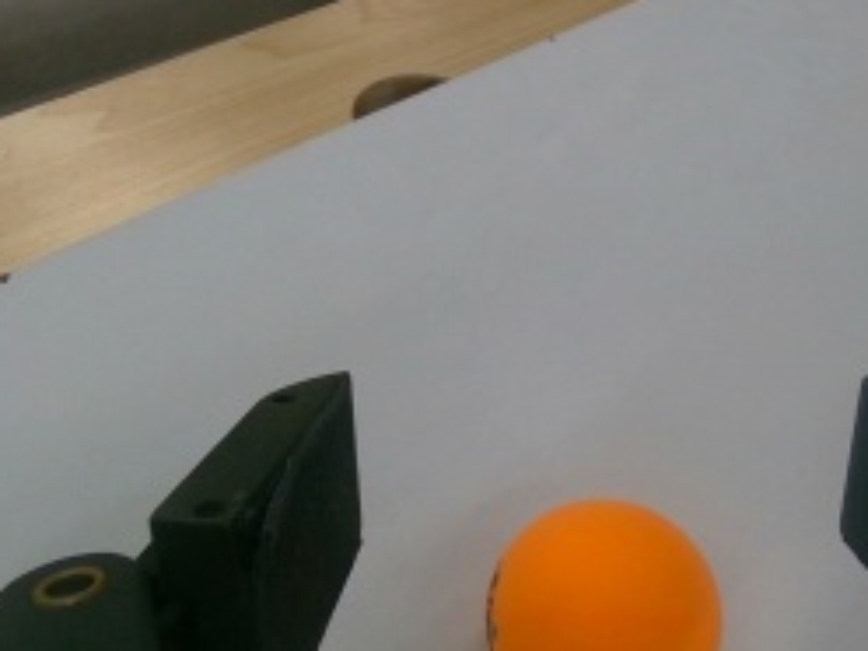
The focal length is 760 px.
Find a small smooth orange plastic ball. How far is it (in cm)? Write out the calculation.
Location: (603, 600)
Edges: (488, 621), (719, 621)
Size in pixels = 719 − 488 = 231 px
Real size ≈ 3.8 cm
Depth = focal length × real size ÷ size in pixels = 760 × 3.8 ÷ 231 = 12.5 cm
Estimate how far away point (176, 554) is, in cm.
6.9
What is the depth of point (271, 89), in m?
0.287
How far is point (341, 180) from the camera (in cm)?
22.6
